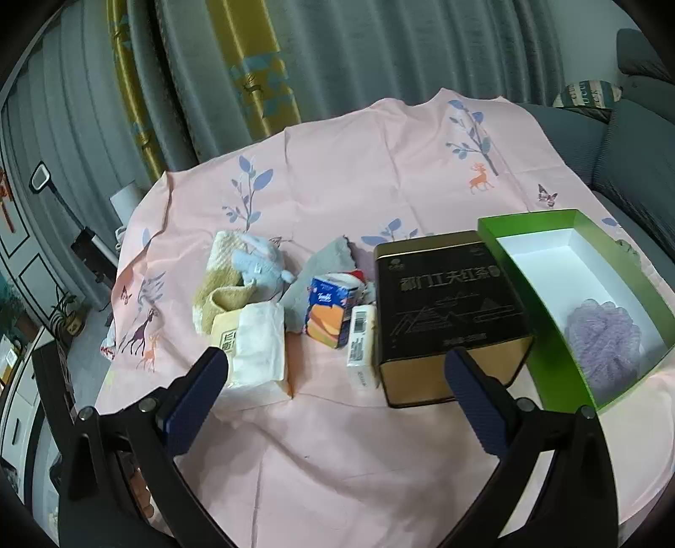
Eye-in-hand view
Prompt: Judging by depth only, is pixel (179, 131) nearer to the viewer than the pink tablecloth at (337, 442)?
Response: Nope

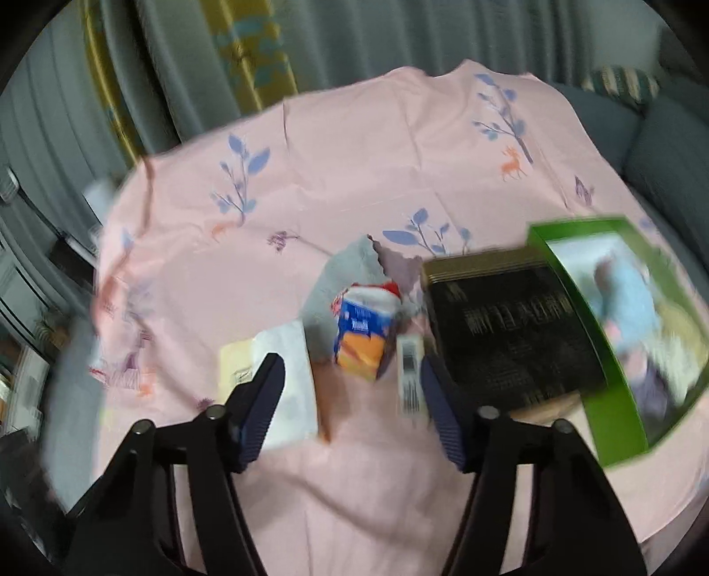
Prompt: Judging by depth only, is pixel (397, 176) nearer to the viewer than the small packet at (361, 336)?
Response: Nope

